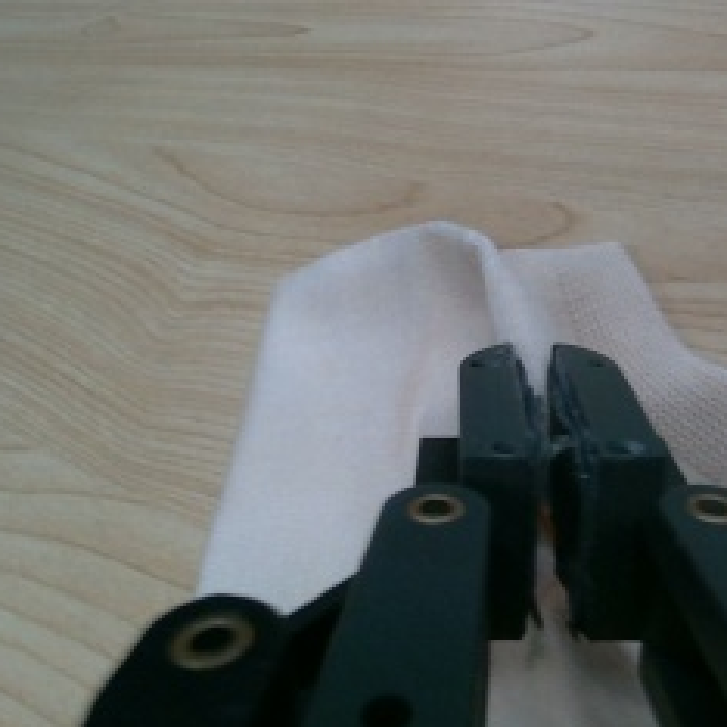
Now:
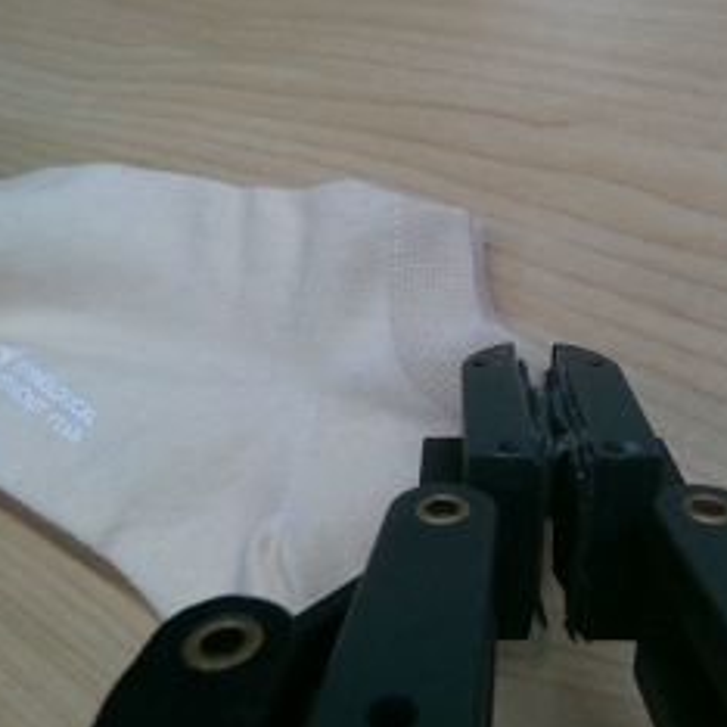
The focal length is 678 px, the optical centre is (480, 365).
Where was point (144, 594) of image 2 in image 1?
out of view
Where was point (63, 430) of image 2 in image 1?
out of view
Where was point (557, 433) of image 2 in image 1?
on the gripper
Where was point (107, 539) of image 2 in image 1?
out of view
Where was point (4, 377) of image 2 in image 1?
out of view
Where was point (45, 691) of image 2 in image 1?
out of view
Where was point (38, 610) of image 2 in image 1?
out of view
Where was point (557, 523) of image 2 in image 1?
on the gripper
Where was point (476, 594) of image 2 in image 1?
on the gripper
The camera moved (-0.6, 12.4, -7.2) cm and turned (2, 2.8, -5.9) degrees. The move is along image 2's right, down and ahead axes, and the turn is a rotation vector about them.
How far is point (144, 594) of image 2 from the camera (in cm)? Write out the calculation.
Match in image 1: out of view, so can't triangulate
Depth ≈ 9.8 cm
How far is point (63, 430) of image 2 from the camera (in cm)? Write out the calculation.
Match in image 1: out of view, so can't triangulate
Depth ≈ 12.2 cm
